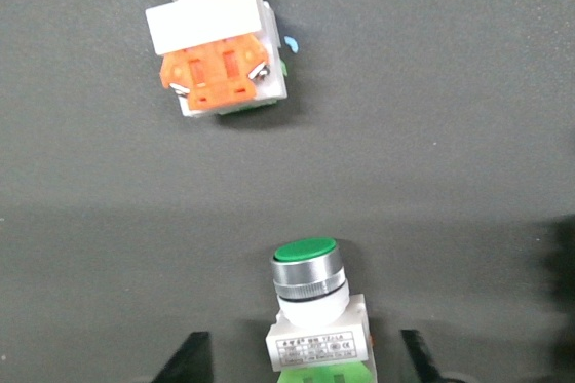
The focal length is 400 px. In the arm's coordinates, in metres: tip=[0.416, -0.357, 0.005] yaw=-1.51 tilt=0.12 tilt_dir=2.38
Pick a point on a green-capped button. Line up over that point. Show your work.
Green-capped button: at (311, 341)
Where the gripper would land: (306, 363)
Error right in the image: about 0.005 m
Error up in the image: about 0.018 m
Image right, in the arm's axes = (cos(yaw), sin(yaw)) = (cos(-1.51), sin(-1.51)) = (0.061, -0.998)
Image up, in the arm's axes = (-sin(yaw), cos(yaw)) = (0.998, 0.061)
Move = error right * image right + error up * image up = 0.005 * (0.061, -0.998) + 0.018 * (0.998, 0.061) = (0.018, -0.004) m
Goal = tip + move = (0.416, -0.357) + (0.018, -0.004) = (0.434, -0.361) m
Distance to move = sqrt(0.018^2 + (-0.004)^2) = 0.018 m
Lined up to begin with (within 0.02 m)? 0.018 < 0.02, so yes
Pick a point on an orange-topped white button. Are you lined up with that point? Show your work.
Orange-topped white button: at (220, 56)
Where the gripper would land: (306, 363)
Error right in the image: about -0.022 m
Error up in the image: about 0.118 m
Image right, in the arm's axes = (cos(yaw), sin(yaw)) = (cos(-1.51), sin(-1.51)) = (0.061, -0.998)
Image up, in the arm's axes = (-sin(yaw), cos(yaw)) = (0.998, 0.061)
Move = error right * image right + error up * image up = -0.022 * (0.061, -0.998) + 0.118 * (0.998, 0.061) = (0.116, 0.029) m
Goal = tip + move = (0.416, -0.357) + (0.116, 0.029) = (0.532, -0.328) m
Distance to move = sqrt(0.116^2 + 0.029^2) = 0.120 m
Lined up (within 0.02 m)? 0.120 >= 0.02, so no
